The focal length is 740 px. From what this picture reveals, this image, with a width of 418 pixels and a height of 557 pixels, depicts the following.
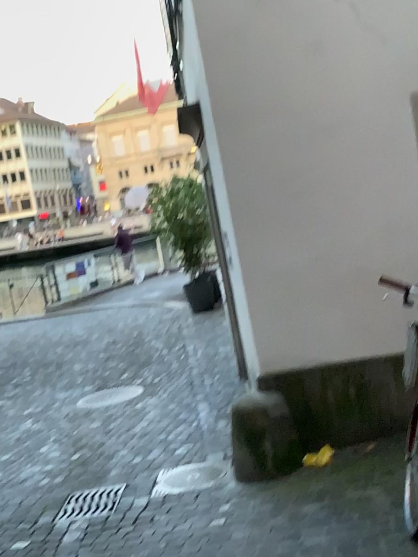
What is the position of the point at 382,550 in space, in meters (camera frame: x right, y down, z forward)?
(0.74, 1.16, 3.19)

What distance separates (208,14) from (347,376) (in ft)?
8.03

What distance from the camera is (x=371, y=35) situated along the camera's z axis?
4483 mm

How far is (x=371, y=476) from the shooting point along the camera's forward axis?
4133mm

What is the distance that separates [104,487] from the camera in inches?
197

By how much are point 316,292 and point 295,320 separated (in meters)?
0.22

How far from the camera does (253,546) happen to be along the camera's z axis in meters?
3.53

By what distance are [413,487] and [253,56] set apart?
2731mm

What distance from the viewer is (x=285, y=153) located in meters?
4.60

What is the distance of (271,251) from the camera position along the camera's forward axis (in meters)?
4.70

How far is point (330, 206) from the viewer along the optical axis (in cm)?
464

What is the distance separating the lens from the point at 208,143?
4654 mm

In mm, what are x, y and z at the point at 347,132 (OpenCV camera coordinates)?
(856, -900, 4566)

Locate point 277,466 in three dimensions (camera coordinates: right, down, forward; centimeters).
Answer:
(42, 113, 450)

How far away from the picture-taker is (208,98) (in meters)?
4.57
